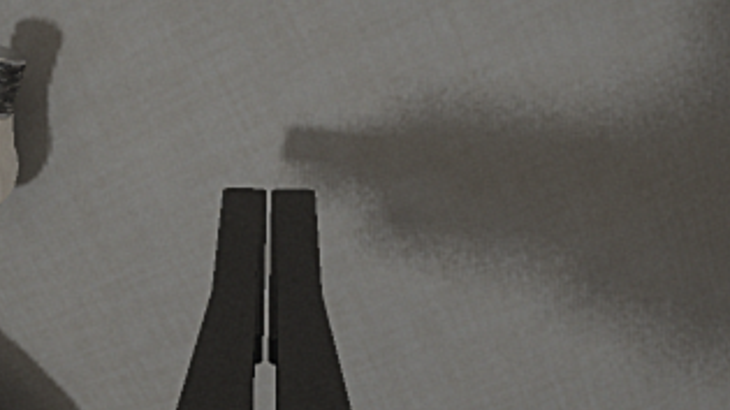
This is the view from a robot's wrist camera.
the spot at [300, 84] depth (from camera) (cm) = 14
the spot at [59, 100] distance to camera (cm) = 14
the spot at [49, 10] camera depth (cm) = 13
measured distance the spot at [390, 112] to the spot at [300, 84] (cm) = 2
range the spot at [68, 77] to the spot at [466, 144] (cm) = 9
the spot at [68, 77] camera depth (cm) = 14
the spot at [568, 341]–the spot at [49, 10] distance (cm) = 15
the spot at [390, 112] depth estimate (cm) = 14
